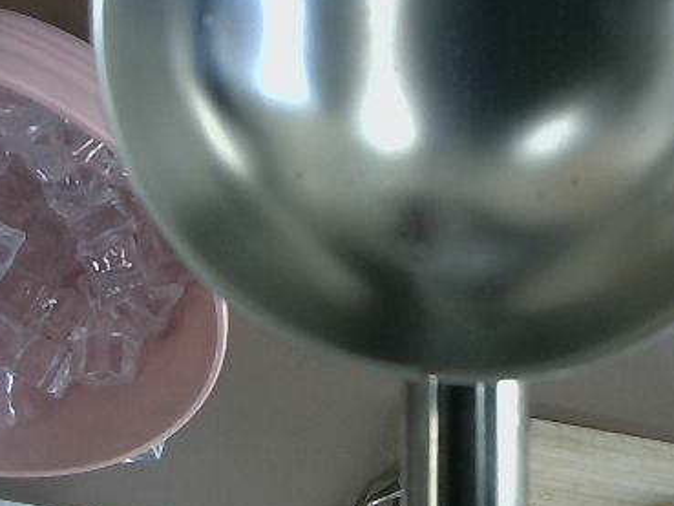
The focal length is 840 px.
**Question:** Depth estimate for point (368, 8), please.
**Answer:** Maybe 0.13 m.

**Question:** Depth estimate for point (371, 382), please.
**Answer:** Maybe 0.45 m.

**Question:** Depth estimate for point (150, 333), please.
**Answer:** Maybe 0.36 m.

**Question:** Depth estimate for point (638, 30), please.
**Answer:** Maybe 0.12 m.

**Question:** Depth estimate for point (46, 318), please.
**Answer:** Maybe 0.37 m.

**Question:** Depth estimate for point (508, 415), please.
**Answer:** Maybe 0.11 m.

